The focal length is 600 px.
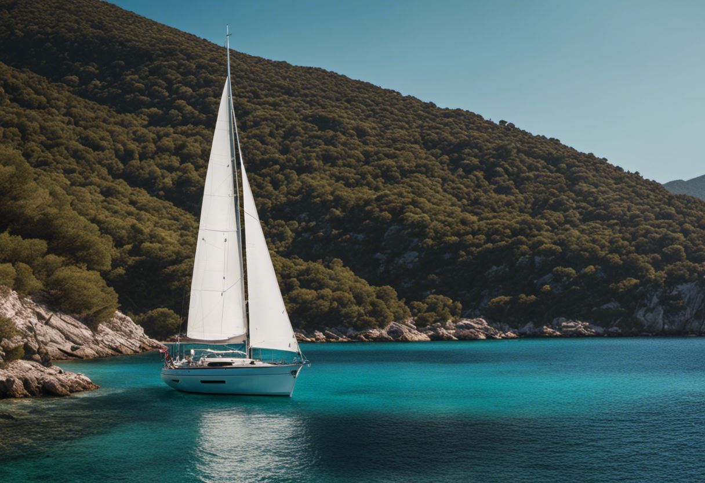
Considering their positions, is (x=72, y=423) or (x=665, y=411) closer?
(x=72, y=423)

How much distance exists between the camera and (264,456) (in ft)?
76.0

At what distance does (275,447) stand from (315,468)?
3.37 metres

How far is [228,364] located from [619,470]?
2176 cm

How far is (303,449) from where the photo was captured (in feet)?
78.6

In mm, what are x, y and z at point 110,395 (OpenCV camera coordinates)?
(-14510, 9193, 36031)

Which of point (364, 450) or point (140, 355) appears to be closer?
point (364, 450)

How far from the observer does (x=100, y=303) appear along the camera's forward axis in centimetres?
5909

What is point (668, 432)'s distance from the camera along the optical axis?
90.6 feet

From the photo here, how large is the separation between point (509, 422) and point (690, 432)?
8.01 meters

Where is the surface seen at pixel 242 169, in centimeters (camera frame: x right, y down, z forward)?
(-627, -409, 3431)

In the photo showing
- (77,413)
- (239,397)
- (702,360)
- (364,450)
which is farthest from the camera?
(702,360)

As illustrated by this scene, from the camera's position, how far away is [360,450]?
2383cm

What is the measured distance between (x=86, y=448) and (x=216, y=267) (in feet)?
43.2

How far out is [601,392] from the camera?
131 ft

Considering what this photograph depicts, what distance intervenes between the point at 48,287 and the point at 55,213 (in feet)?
25.2

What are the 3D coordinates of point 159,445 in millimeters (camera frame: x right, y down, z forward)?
(-7876, 8302, 24484)

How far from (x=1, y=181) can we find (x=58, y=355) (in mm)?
16443

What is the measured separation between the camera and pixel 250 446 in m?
24.6

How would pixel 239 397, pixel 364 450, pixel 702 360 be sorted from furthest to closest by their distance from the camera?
pixel 702 360, pixel 239 397, pixel 364 450

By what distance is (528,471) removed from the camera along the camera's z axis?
20938 mm

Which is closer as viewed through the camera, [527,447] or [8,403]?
[527,447]

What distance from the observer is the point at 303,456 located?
2305 cm
